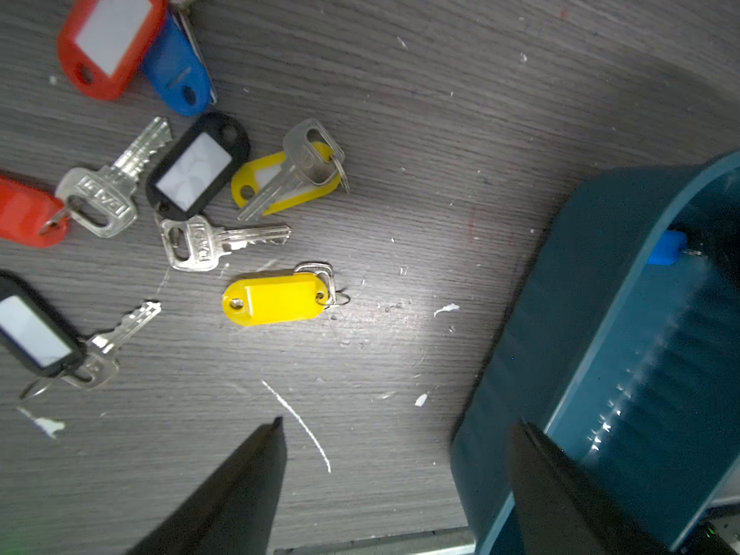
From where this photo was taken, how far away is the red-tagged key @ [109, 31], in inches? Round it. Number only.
4
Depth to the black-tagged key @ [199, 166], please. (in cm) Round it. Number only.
13
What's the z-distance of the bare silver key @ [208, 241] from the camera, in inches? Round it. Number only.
5
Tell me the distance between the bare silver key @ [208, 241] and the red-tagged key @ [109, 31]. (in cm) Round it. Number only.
7
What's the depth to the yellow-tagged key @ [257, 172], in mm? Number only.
135
